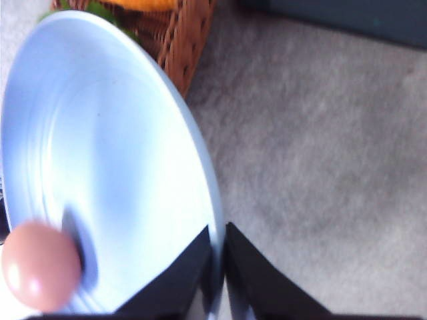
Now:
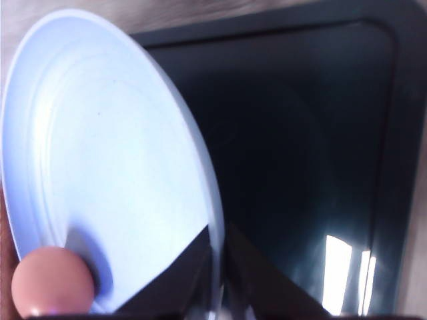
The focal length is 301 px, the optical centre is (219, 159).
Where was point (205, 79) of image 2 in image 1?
out of view
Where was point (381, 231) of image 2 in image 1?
out of view
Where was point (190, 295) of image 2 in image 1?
on the gripper
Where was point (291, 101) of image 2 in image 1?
out of view
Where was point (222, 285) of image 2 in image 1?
on the gripper
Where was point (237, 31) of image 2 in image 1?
out of view
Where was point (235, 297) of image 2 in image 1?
on the gripper
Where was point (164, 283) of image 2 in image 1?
on the gripper
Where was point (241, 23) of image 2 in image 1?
out of view
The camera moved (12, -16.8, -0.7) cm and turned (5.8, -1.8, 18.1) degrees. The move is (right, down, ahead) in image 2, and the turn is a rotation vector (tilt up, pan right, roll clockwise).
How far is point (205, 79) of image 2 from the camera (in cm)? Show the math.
In image 1: out of view, so can't triangulate
Depth ≈ 17.5 cm
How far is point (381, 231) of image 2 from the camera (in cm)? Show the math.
In image 1: out of view, so can't triangulate
Depth ≈ 12.4 cm
